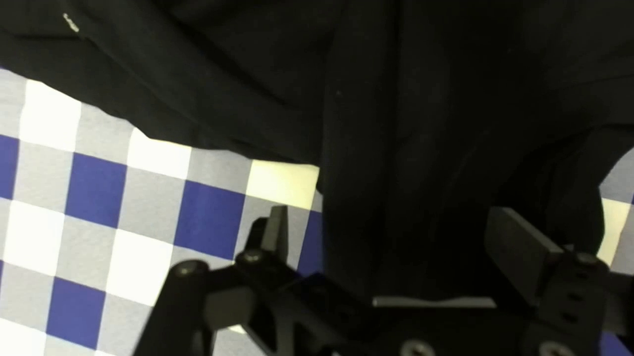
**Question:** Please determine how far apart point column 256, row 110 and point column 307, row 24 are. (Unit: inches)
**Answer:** I'd say 2.0 in.

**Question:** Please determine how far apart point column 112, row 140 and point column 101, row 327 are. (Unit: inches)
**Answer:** I'd say 5.0 in.

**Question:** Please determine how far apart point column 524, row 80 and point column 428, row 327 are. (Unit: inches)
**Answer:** I'd say 5.6 in.

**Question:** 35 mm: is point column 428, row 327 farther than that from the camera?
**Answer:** yes

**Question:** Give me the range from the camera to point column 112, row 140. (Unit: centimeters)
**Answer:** About 23.4 cm.

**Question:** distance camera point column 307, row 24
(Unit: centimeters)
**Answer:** I'd estimate 18.3 cm.

